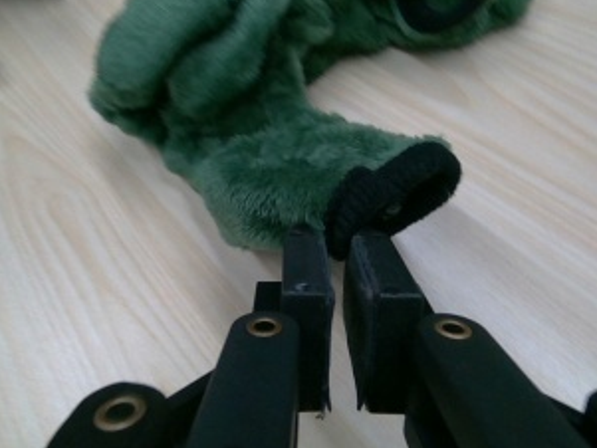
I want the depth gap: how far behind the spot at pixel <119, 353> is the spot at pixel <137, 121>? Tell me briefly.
Around 29 millimetres deeper.
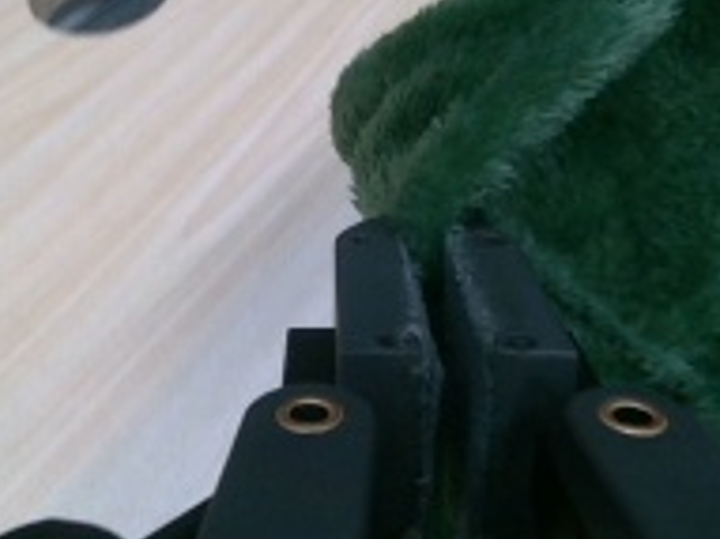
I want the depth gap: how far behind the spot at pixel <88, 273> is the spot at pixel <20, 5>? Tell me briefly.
Around 56 millimetres deeper.
